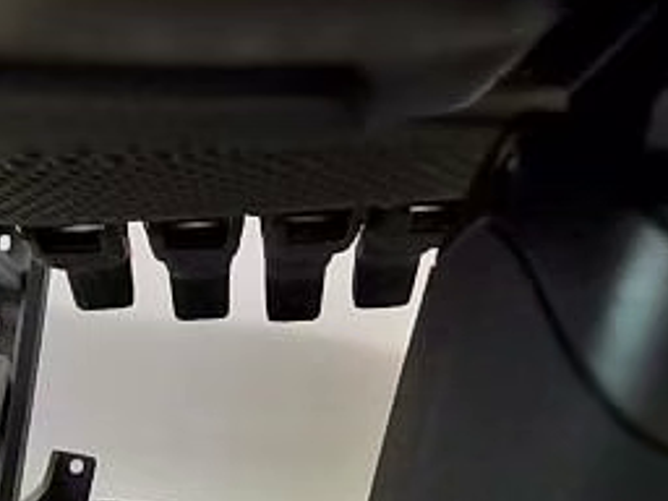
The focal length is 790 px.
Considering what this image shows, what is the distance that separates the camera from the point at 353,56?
0.062 m

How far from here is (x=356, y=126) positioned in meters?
0.069

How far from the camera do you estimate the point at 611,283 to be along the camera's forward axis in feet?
0.198

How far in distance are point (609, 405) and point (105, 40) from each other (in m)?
0.045

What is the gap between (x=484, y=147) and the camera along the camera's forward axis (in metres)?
0.074

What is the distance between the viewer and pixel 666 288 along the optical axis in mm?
58

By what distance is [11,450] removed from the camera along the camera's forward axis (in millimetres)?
556

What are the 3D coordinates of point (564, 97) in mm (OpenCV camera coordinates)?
(18, -12, 67)

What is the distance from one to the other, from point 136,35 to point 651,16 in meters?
0.037

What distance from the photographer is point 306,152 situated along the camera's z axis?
0.073m

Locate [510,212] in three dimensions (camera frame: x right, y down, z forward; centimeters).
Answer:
(1.4, -0.3, 6.8)

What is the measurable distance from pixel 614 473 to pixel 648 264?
16 mm

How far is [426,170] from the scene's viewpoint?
0.257 feet

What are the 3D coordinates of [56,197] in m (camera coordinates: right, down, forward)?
(-0.030, -0.006, 0.083)

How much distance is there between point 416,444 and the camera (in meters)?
0.076
